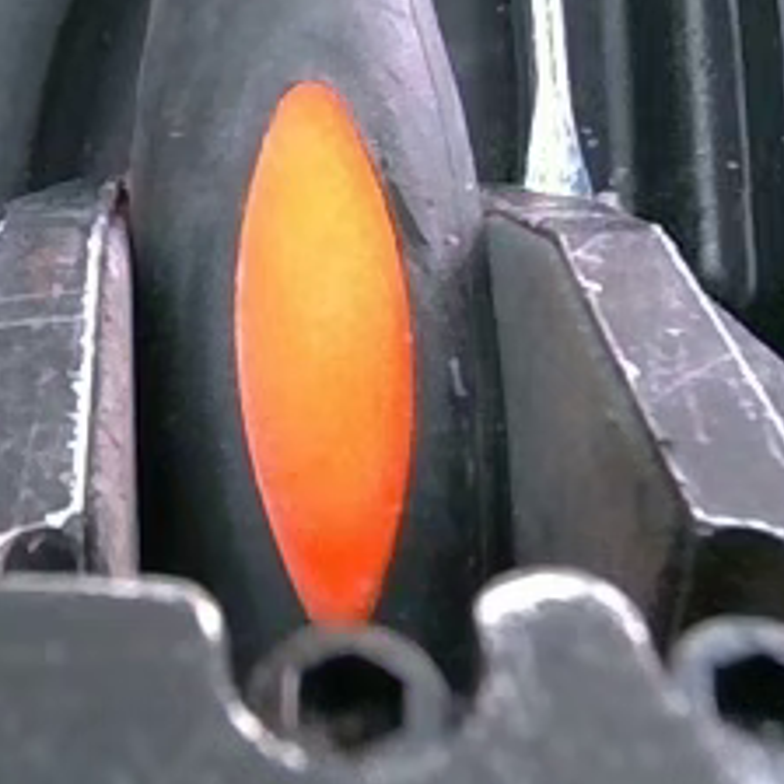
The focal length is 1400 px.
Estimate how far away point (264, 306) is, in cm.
8.0
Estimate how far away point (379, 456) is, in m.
0.077
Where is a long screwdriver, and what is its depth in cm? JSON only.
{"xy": [285, 54], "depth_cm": 8.6}
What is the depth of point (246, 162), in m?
0.084
